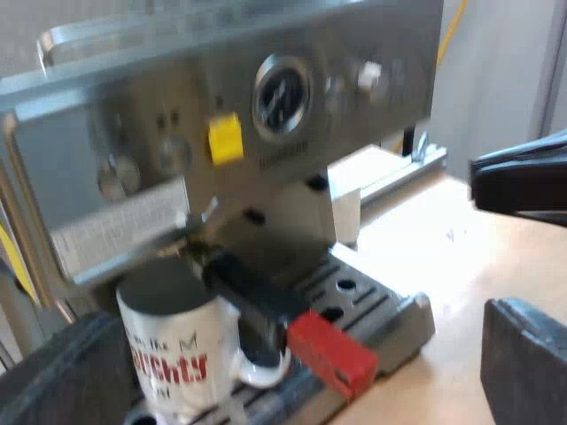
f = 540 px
Q: Camera-to-yellow tag at (225, 139) range? Roughly is fine.
A: approx. 0.28 metres
Q: Does the machine at (133, 159) lie farther from the camera than the mug at (172, 354)? Yes or no?
A: no
Q: Farther one, the round gauge at (282, 96) or point (370, 397)?
A: point (370, 397)
